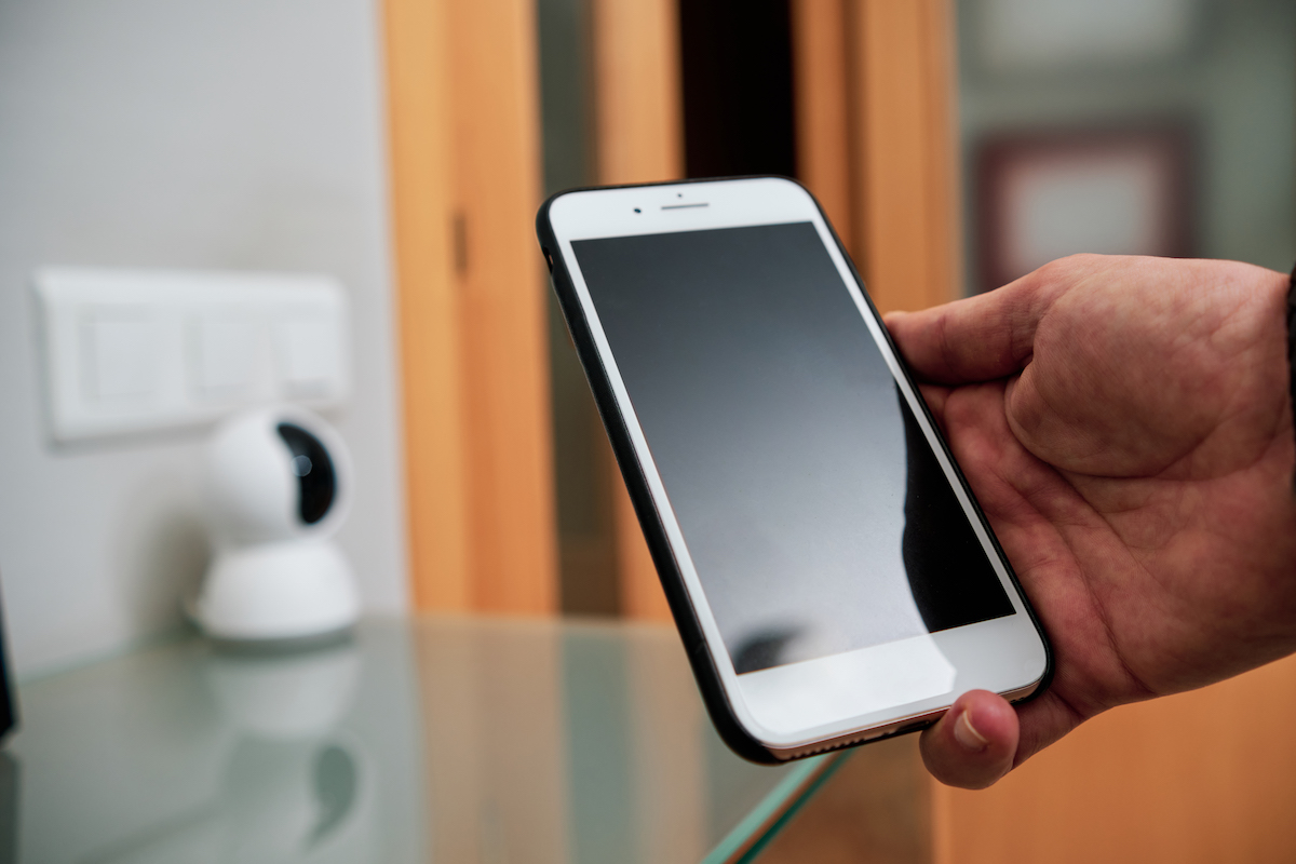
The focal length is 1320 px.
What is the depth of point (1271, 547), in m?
0.411
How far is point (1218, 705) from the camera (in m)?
0.736
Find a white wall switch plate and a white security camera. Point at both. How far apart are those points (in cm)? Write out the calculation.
White wall switch plate: pixel (186, 348), depth ≈ 62.9 cm
White security camera: pixel (274, 528), depth ≈ 60.1 cm
Difference in the image plane ≈ 9.8 cm
Depth difference = 62.9 − 60.1 = 2.8 cm
Total distance = √(difference in the image plane² + depth difference²) = √(9.8² + 2.8²) = 10.2 cm
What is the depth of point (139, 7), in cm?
61.1
